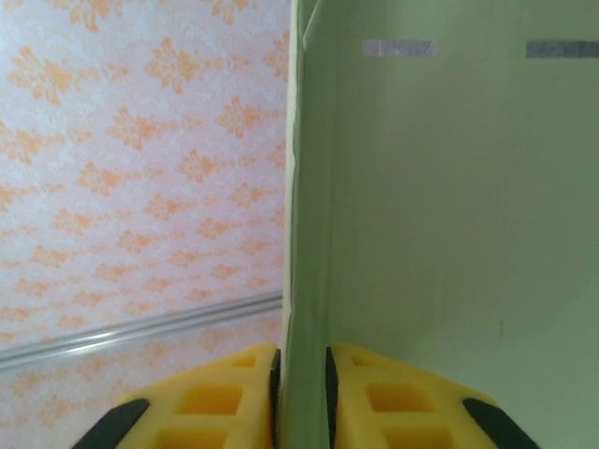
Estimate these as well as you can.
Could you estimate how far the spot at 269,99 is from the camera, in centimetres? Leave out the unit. 43.6
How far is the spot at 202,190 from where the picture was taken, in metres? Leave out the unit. 0.528
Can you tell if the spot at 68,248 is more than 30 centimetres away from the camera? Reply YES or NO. YES
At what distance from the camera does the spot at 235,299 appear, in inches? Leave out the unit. 32.3
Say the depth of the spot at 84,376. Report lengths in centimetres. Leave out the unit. 73.9
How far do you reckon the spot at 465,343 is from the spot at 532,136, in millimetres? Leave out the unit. 82
